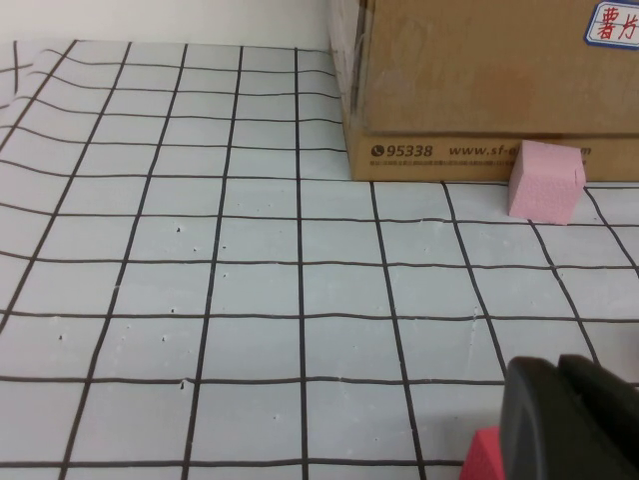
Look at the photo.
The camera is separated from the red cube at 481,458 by 225 millimetres.
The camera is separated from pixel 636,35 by 340 millimetres.
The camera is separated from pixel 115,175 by 399 millimetres.
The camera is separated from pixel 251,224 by 367 millimetres.
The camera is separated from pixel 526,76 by 354 millimetres.
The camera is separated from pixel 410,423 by 269 millimetres.
